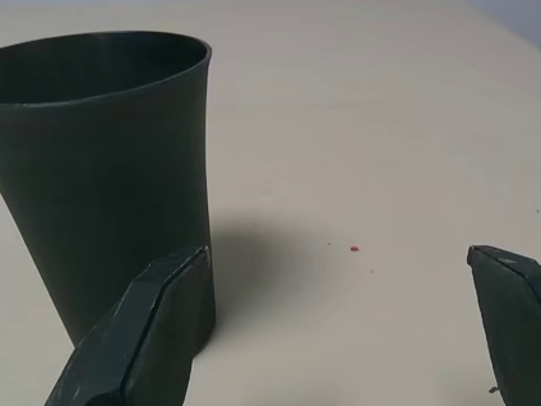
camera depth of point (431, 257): 0.246 m
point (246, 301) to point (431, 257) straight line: 0.094 m
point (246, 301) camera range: 0.226 m
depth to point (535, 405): 0.088 m
